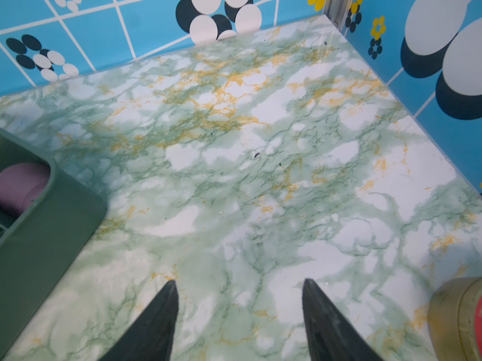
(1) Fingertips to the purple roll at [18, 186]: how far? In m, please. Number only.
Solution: 0.242
